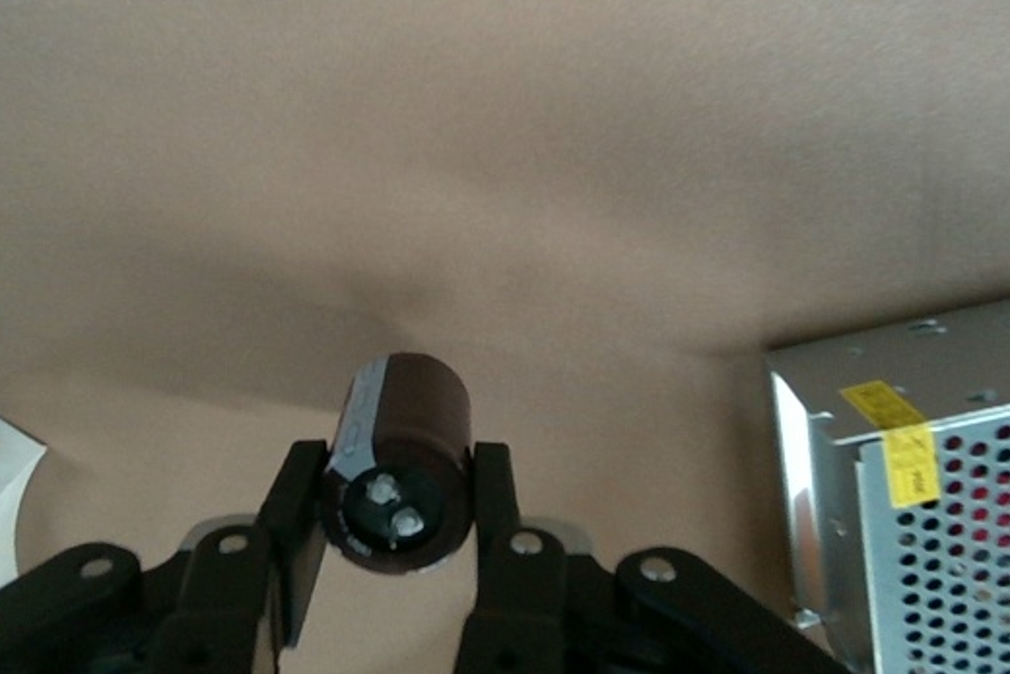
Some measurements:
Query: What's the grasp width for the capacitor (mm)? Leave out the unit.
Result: 27
